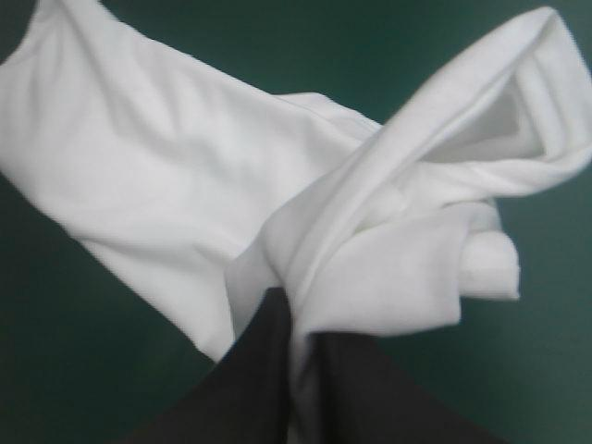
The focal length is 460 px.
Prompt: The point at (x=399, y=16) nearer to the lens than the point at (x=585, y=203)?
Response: no

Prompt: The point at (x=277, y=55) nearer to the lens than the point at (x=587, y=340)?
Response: no

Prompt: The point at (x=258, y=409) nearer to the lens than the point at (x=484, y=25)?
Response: yes

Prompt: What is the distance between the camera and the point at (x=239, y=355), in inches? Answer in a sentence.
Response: Relative to the camera, the point at (x=239, y=355) sits at a depth of 3.3 inches.

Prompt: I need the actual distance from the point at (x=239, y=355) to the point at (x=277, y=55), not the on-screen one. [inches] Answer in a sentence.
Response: The distance from the point at (x=239, y=355) to the point at (x=277, y=55) is 10.7 inches.

